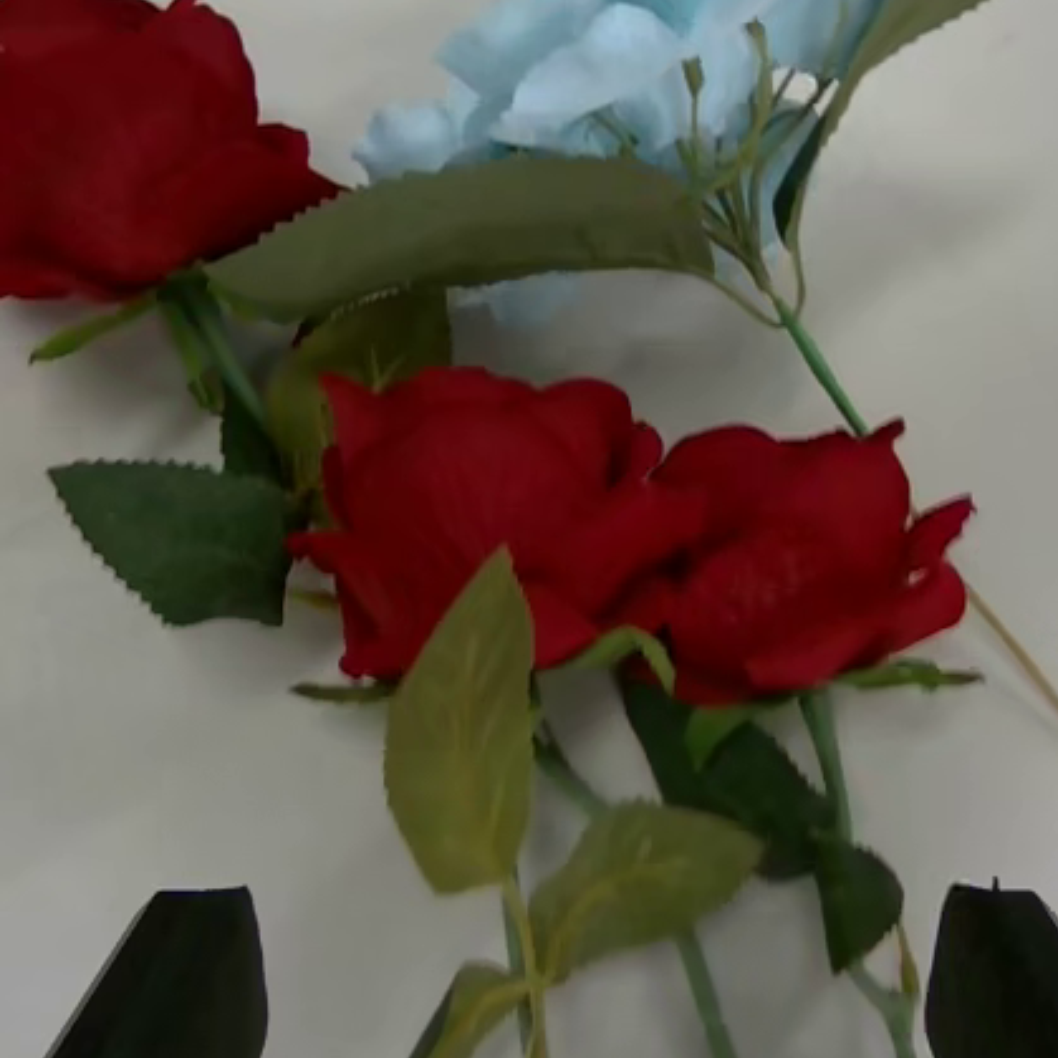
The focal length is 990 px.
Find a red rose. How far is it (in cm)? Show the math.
Position in the image: (796, 564)
Opposite edges: (679, 566), (944, 562)
Size in pixels = √((944 - 679)² + (566 - 562)²) = 265 px
Actual size ≈ 6.4 cm
Depth = focal length × actual size / size in pixels = 990 × 6.4 / 265 = 23.9 cm
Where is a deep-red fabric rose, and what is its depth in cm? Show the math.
Position in the image: (415, 491)
Opposite edges: (315, 531), (703, 501)
Size in pixels = √((703 - 315)² + (531 - 501)²) = 389 px
Actual size ≈ 8.4 cm
Depth = focal length × actual size / size in pixels = 990 × 8.4 / 389 = 21.4 cm
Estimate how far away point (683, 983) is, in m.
0.242
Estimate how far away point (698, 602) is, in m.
0.226
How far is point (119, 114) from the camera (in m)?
0.197
